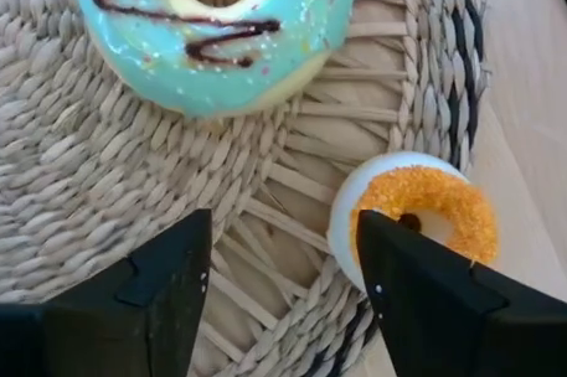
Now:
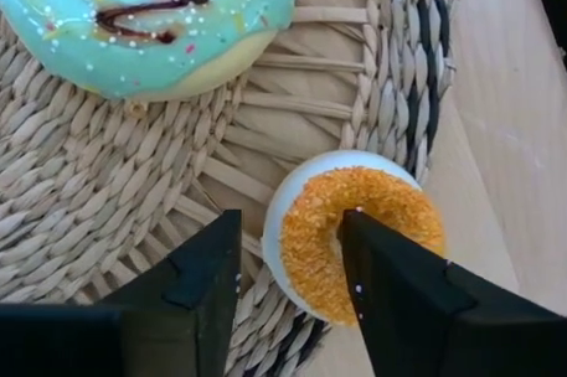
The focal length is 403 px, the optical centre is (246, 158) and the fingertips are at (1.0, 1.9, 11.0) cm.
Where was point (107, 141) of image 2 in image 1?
[183, 154]
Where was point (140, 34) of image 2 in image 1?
[224, 60]
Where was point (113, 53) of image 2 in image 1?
[200, 79]
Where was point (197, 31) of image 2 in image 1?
[271, 55]
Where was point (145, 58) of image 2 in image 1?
[228, 81]
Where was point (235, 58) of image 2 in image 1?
[301, 76]
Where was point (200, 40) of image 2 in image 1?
[273, 62]
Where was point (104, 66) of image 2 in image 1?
[193, 89]
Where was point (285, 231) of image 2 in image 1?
[352, 225]
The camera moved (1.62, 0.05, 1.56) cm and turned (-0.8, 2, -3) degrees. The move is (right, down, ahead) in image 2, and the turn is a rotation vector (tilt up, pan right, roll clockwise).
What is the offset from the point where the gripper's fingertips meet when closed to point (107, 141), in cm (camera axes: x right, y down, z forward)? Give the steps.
In image 1: (183, 154)
Lens distortion: small
With the camera's turn undone = (183, 154) rotated by (0.8, -2, 3) degrees = (169, 145)
Shift in x = 169 - 107 = 62 px
Pixels from centre = 169 - 246 = -77 px
Depth = (focal length * move right - pixels from centre * move ahead) / shift = (403 * 1.62 - (-77) * 1.56) / 62 = (652.86 - (-120.12)) / 62 = 772.98 / 62 = 12.5 cm
Right of the camera = (x - centre x) * depth / focal length = (107 - 246) * 12.5 / 403 = -4.3 cm
Down from the camera = (y - centre y) * depth / focal length = (141 - 158) * 12.5 / 403 = -0.5 cm
Offset = (right, down, depth) - fingertips = (-4.3, -0.5, 12.5) - (1.0, 1.9, 11.0) = (-5.3, -2.4, 1.5) cm
Between the fingers? no
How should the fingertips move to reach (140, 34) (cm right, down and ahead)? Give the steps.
In image 1: (224, 60)
Lens distortion: small
With the camera's turn undone = (224, 60) rotated by (0.8, -2, 3) degrees = (215, 52)
Shift in x = 215 - 140 = 75 px
Pixels from centre = 215 - 246 = -31 px
Depth = (focal length * move right - pixels from centre * move ahead) / shift = (403 * 1.62 - (-31) * 1.56) / 75 = (652.86 - (-48.36)) / 75 = 701.22 / 75 = 9.3 cm
Right of the camera = (x - centre x) * depth / focal length = (140 - 246) * 9.3 / 403 = -2.4 cm
Down from the camera = (y - centre y) * depth / focal length = (34 - 158) * 9.3 / 403 = -2.9 cm
Offset = (right, down, depth) - fingertips = (-2.4, -2.9, 9.3) - (1.0, 1.9, 11.0) = (-3.4, -4.8, -1.7) cm
Between the fingers? no
